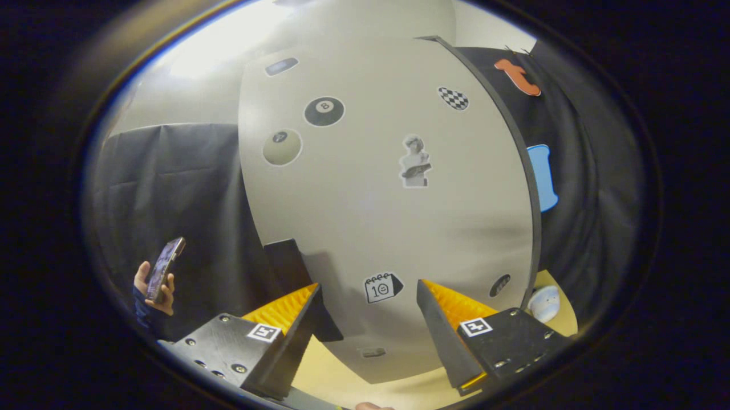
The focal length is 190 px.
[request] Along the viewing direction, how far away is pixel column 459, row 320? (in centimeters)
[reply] 8.0 cm
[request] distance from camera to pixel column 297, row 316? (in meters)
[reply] 0.089 m
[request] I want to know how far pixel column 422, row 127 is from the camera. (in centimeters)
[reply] 16.5 cm
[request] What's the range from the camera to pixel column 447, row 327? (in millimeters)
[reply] 75 mm
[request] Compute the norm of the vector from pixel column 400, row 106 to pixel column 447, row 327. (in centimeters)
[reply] 21.5 cm
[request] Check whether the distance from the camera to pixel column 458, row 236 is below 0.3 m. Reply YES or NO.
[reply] YES
